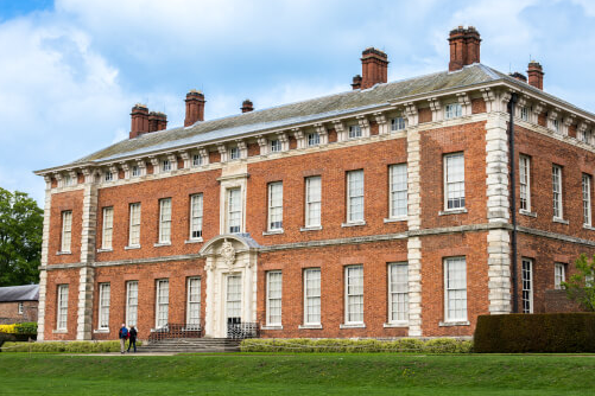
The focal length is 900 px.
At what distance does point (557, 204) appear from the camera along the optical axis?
109 feet

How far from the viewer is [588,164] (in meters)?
34.8

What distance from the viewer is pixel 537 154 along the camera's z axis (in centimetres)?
3210

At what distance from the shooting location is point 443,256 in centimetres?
3111

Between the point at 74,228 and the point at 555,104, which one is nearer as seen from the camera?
the point at 555,104

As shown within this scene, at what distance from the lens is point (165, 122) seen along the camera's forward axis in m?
50.9

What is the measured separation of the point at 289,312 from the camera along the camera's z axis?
3588cm

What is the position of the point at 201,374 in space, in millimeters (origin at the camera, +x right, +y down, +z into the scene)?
(-2613, 4796, 24532)

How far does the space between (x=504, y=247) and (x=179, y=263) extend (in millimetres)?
16136

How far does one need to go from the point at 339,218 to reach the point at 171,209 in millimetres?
9687

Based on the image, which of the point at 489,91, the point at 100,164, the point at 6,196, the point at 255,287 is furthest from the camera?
the point at 6,196

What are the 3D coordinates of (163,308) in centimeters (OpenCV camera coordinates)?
(-609, 504, 4105)

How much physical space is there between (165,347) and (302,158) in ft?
31.6

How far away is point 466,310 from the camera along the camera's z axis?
3050 cm

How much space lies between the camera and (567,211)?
3341 centimetres

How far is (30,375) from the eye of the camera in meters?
28.3

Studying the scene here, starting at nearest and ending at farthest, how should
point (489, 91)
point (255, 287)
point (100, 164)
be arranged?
point (489, 91) < point (255, 287) < point (100, 164)

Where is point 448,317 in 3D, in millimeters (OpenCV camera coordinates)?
(5215, 4128, 30922)

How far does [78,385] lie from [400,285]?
14.0 metres

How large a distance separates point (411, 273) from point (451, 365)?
11.2 m

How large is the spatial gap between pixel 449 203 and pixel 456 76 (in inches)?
218

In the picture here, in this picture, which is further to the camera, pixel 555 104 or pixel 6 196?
pixel 6 196

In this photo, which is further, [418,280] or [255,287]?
[255,287]
